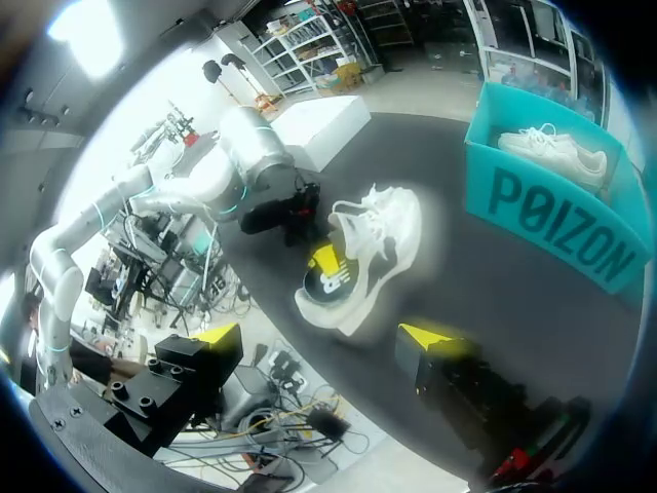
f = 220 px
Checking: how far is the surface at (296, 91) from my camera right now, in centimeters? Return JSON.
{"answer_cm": 398.3}

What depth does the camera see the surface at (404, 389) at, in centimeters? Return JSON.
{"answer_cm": 25.8}

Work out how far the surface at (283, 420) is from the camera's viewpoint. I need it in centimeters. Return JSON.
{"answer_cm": 83.9}

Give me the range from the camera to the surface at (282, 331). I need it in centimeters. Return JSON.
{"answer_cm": 41.0}

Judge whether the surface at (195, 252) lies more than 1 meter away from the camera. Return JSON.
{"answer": true}

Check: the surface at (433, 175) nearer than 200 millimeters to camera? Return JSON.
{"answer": false}

